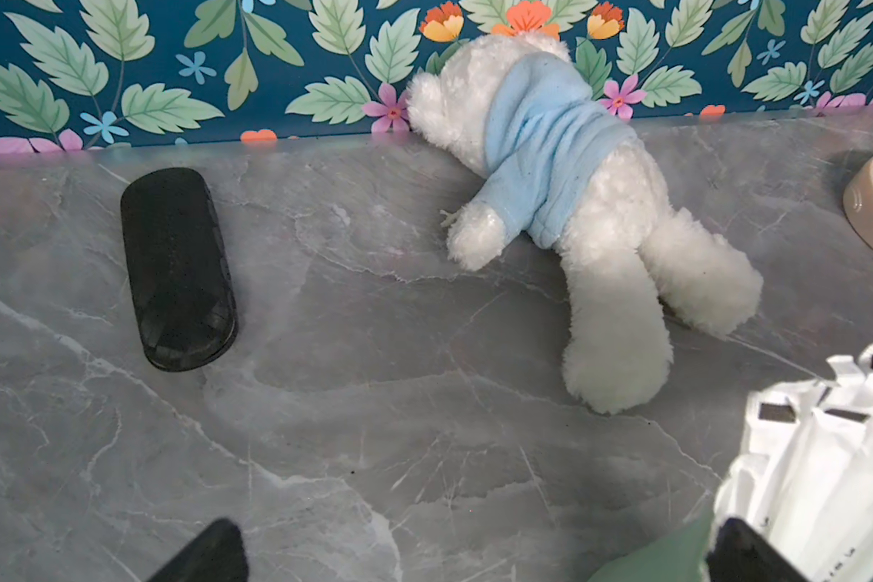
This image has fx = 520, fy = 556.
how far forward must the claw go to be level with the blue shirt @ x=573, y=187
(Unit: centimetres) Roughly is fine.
28
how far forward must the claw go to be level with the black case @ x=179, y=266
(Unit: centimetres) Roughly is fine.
25
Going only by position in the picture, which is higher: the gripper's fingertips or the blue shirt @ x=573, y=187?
the blue shirt @ x=573, y=187
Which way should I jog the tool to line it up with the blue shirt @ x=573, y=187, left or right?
right
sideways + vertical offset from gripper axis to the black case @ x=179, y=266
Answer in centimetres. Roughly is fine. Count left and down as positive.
(21, 8)
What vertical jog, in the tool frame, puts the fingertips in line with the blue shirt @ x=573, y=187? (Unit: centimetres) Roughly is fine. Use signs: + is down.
4
